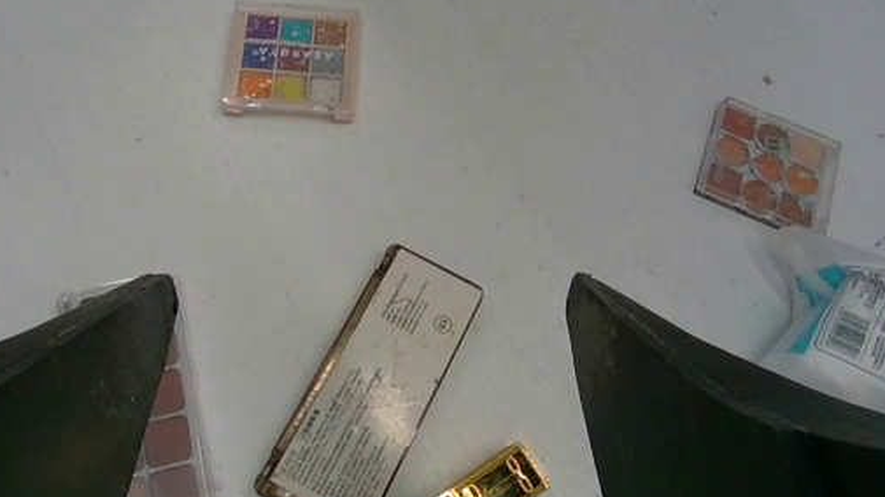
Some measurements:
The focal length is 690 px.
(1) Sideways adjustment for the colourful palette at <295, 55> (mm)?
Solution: 53 millimeters left.
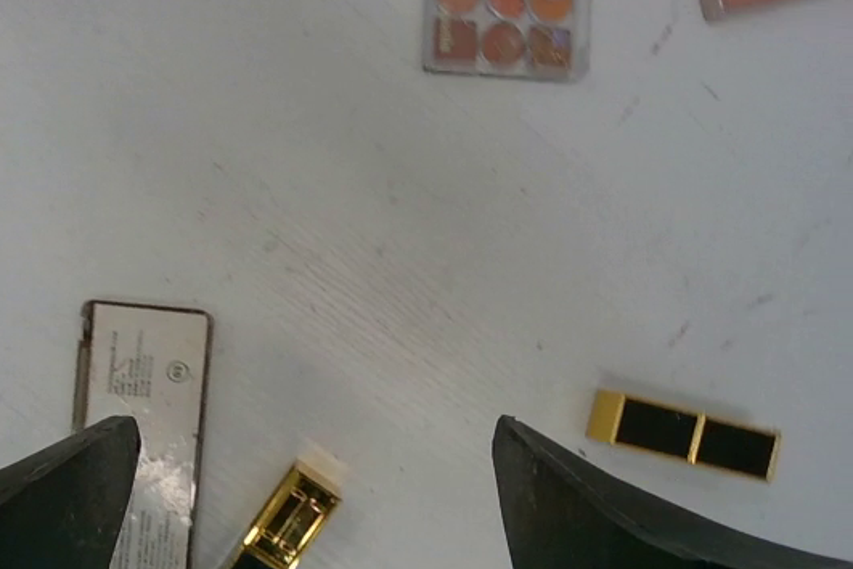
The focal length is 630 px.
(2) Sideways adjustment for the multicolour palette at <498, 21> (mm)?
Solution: 72 millimeters right.
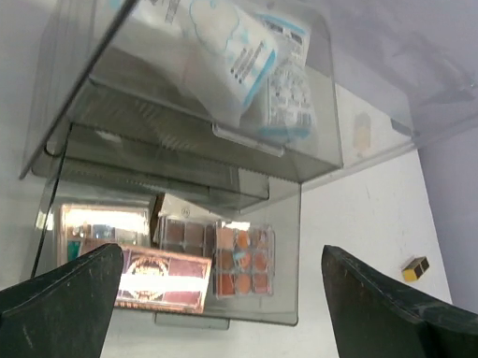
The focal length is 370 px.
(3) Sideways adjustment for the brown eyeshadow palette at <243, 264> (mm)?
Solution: 14 millimeters right.
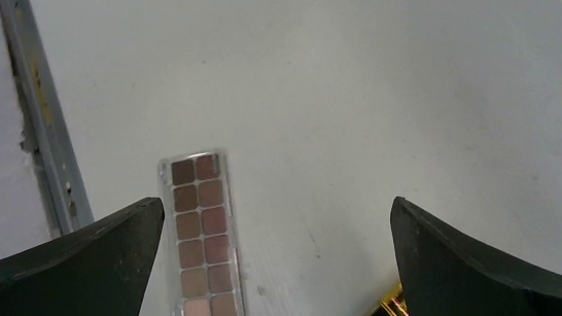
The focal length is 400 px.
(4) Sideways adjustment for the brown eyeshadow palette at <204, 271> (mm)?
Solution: 59 millimeters left.
